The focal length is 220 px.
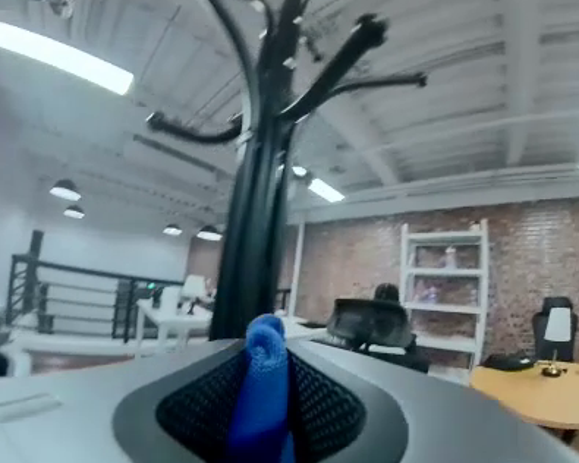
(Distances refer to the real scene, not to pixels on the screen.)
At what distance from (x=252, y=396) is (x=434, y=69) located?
2.378 metres

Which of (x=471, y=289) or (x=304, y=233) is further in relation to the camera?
(x=304, y=233)

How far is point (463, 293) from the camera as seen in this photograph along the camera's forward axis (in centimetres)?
249.4

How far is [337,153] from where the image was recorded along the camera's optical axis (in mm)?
3050

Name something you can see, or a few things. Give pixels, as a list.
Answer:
- cloth (261,432)
- pole (257,227)

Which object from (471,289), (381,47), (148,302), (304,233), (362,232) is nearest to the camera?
(381,47)

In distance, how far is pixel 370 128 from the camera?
229.8 centimetres

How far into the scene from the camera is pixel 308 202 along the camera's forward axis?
171.17 inches

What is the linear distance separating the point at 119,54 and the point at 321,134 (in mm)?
2408

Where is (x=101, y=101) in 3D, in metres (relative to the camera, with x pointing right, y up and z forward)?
(-2.302, 1.648, 1.972)

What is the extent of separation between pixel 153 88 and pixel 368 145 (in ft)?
8.047

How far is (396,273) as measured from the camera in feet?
10.555

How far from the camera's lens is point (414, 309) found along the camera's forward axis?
2.872 metres

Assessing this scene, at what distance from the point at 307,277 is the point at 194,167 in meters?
2.896

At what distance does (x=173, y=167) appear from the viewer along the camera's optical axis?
127.60 inches

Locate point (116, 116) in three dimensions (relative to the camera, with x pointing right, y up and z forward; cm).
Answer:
(-208.3, 143.0, 206.5)

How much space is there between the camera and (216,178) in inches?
143.94

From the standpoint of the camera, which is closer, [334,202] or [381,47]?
[381,47]
